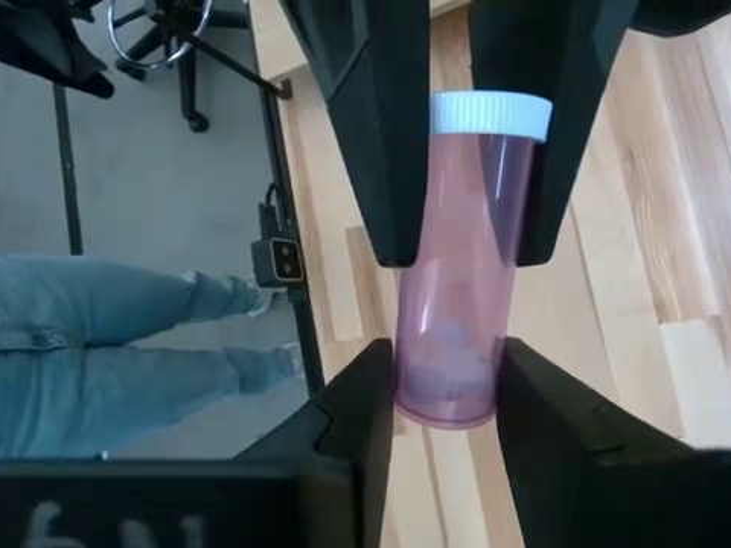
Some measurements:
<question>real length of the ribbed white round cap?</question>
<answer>about 0.021 metres</answer>
